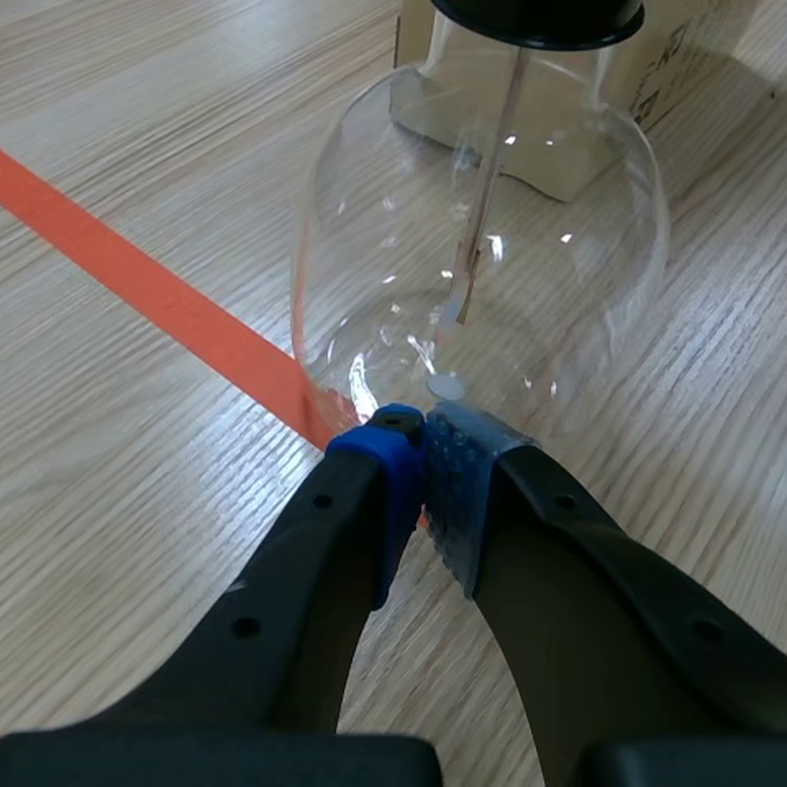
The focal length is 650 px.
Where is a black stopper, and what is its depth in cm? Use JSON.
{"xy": [559, 25], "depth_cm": 10.5}
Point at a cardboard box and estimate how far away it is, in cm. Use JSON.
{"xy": [684, 40], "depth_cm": 25.4}
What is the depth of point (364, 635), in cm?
16.2
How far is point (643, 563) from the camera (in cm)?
7.8
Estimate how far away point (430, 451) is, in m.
0.12
